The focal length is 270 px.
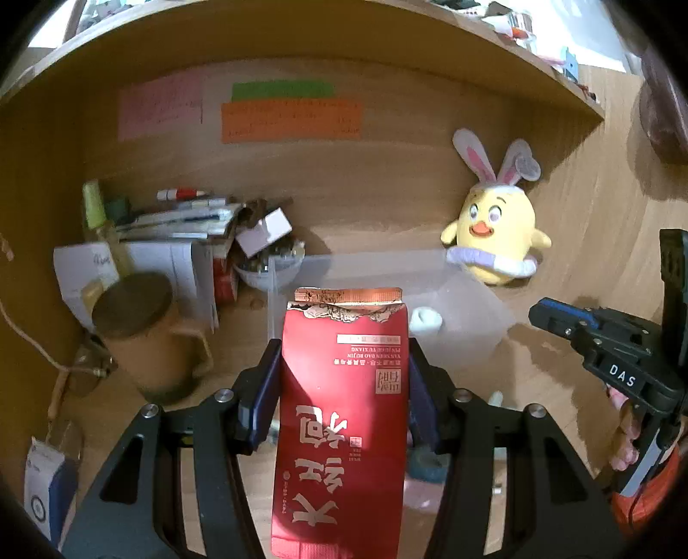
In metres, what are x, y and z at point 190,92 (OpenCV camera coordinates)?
(-0.219, -0.264, 0.259)

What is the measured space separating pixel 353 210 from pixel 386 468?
40.0 cm

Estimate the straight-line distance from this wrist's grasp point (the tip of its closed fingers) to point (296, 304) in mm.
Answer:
32

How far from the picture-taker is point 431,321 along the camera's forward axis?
31.4 cm

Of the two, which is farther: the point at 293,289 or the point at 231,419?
the point at 293,289

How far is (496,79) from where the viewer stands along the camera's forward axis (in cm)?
26.8

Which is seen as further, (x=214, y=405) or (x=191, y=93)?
(x=191, y=93)

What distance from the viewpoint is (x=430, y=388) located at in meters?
0.08

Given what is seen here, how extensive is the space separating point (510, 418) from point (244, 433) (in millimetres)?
86

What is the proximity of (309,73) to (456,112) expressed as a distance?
258mm

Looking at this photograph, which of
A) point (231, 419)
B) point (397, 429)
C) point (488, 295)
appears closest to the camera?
point (231, 419)

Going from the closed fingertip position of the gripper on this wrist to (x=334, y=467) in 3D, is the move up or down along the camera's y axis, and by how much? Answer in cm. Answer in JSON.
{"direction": "down", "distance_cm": 4.0}

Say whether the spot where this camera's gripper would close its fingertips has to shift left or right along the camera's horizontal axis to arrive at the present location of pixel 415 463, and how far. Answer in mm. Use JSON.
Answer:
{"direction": "right", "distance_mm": 58}

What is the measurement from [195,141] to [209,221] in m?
0.15

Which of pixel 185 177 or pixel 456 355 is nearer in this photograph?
pixel 456 355

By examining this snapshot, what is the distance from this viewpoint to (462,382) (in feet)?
0.87

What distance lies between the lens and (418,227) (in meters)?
0.48

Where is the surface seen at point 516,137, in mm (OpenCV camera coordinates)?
(344, -280, 387)

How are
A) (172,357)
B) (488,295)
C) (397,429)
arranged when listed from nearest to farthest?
(397,429) → (172,357) → (488,295)

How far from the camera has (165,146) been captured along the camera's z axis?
291mm

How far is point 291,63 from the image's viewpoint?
27.8 centimetres

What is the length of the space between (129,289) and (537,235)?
0.54 metres

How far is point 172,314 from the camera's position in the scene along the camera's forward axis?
0.20 metres

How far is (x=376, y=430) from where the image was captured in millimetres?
92

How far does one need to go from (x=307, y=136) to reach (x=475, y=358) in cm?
37.9

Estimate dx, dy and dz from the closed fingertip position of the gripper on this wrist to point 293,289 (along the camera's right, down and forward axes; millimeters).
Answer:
(-67, -20, 217)

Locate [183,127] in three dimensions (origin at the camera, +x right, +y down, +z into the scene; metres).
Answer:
(-0.233, -0.220, 0.285)
